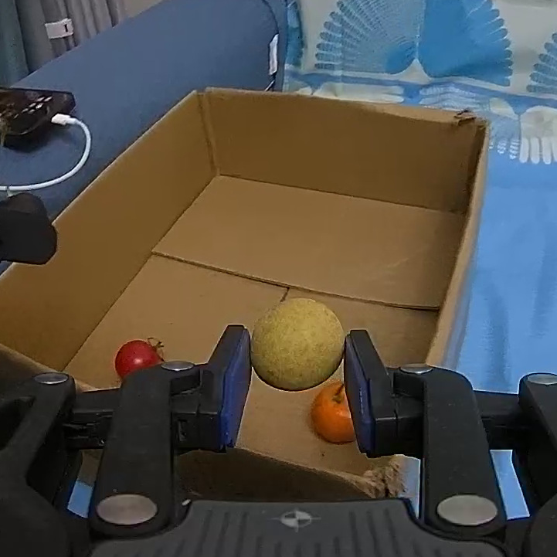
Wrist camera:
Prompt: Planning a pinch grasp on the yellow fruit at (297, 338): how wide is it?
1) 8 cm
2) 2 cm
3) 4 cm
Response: 2)

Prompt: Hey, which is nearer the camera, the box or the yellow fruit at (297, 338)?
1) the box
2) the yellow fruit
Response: 2)

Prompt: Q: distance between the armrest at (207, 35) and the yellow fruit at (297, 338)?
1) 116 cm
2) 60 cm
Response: 2)

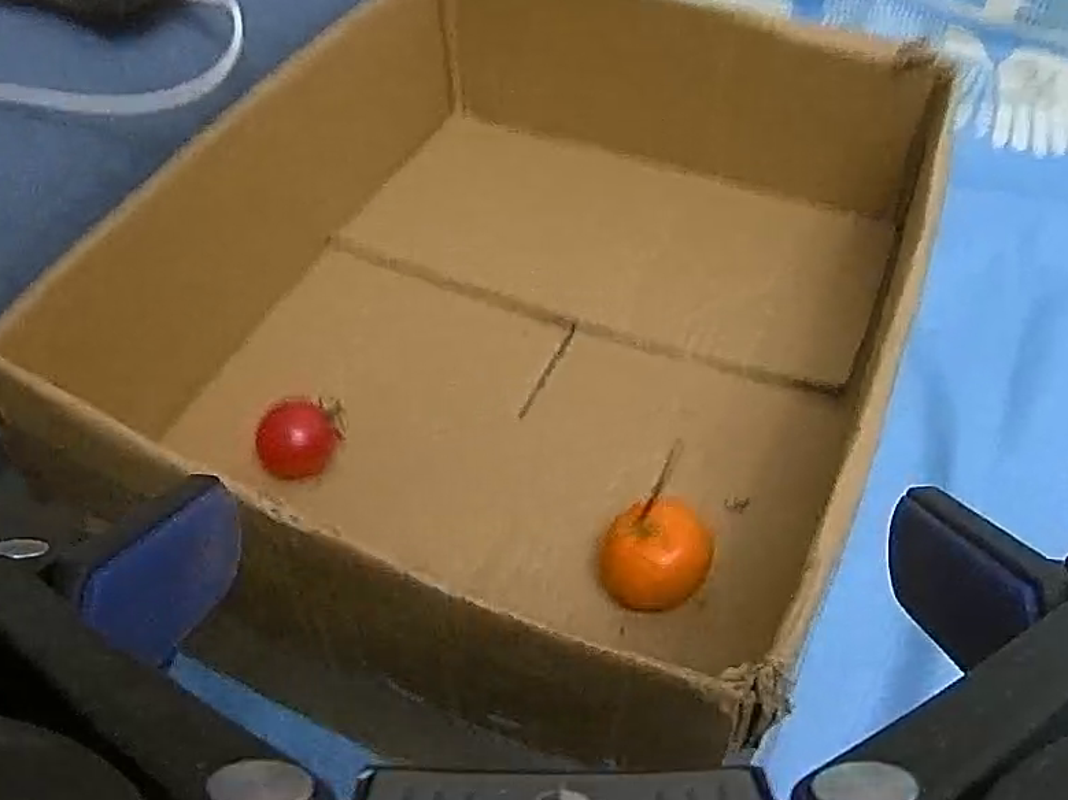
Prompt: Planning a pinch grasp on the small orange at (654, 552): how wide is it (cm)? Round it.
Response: 4 cm

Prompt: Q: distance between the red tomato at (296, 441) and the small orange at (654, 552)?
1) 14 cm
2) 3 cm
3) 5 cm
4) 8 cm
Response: 1)

